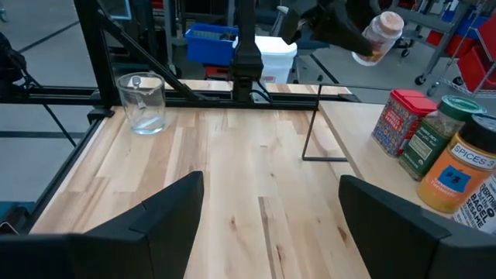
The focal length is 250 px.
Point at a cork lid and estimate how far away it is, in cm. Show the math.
Location: (391, 22)
Opposite edges: (380, 15), (401, 30)
Apparent size = sqrt((401 - 380)**2 + (30 - 15)**2) = 26 px
Real size ~ 3.0 cm
Depth = focal length * real size / apparent size = 250 * 3.0 / 26 = 28.8 cm
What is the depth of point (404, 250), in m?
0.069
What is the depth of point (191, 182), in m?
0.093
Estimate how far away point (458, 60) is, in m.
2.864
